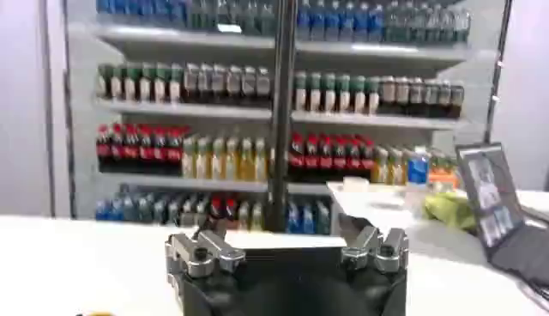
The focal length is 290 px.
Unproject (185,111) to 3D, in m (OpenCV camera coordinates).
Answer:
(-0.441, -0.249, 1.357)

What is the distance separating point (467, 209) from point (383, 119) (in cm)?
65.9

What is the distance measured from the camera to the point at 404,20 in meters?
1.381

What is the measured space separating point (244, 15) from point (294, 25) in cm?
29.8

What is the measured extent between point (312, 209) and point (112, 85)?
1.183 m

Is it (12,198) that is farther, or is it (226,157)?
(12,198)

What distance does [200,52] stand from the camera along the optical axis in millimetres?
1606

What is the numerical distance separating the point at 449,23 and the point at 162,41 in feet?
4.640

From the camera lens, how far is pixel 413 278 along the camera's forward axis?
0.523 metres

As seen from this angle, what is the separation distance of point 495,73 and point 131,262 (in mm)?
1843

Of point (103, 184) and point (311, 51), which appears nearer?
point (311, 51)

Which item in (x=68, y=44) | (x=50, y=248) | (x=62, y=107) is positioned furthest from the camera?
(x=62, y=107)

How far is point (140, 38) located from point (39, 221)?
1048mm

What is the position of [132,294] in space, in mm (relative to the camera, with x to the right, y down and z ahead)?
(-211, 189, 409)

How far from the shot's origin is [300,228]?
1.439m

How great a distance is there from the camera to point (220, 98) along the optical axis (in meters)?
1.425

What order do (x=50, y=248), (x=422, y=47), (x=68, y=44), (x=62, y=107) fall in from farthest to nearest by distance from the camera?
(x=62, y=107) → (x=422, y=47) → (x=68, y=44) → (x=50, y=248)

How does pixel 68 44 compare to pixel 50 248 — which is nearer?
pixel 50 248

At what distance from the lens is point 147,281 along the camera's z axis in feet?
1.448

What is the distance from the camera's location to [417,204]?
897 millimetres

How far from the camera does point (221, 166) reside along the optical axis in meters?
1.423

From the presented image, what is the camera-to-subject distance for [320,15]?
1377 millimetres

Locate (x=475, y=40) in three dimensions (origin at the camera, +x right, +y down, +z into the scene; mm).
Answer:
(1086, -671, 1541)
